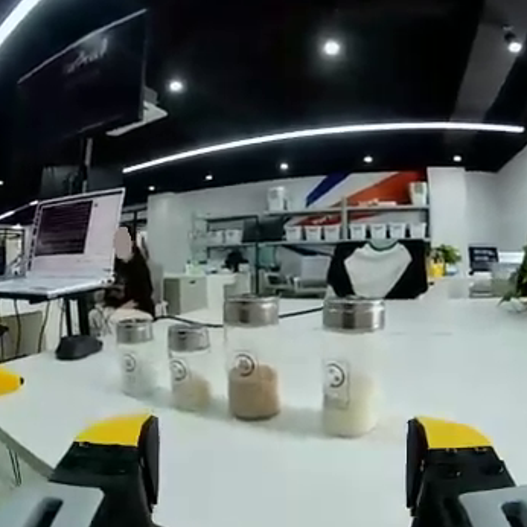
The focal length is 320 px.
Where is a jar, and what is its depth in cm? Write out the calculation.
Location: (250, 316)
Edge pixels: (228, 358), (273, 357)
Size in pixels = sqrt((273 - 228)^2 + (358 - 357)^2) = 45 px
True size ≈ 4.3 cm
Distance from the camera = focal length * true size / size in pixels = 320 * 4.3 / 45 = 30.6 cm
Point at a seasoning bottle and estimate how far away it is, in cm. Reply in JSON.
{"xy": [189, 354], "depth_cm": 31.6}
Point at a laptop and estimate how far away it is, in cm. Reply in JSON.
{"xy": [75, 227], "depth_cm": 76.7}
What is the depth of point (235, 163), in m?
5.515
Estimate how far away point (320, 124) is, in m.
4.173
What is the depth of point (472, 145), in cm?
431.0
